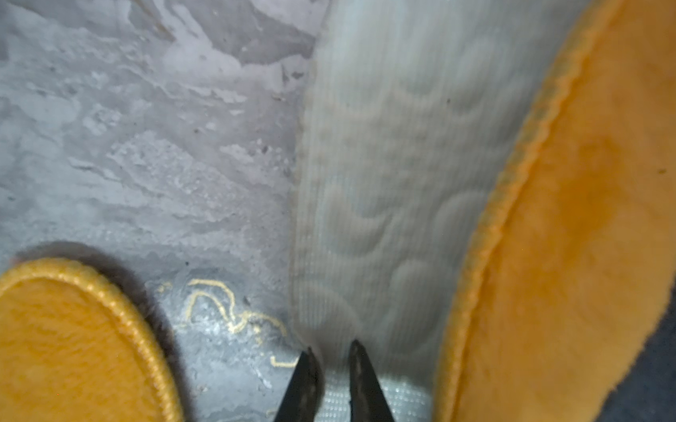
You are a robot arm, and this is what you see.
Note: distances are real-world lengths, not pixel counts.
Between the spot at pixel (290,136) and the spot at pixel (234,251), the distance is 41 mm.
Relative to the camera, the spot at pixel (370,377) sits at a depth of 77 mm.
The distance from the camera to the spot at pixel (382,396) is 71 mm.
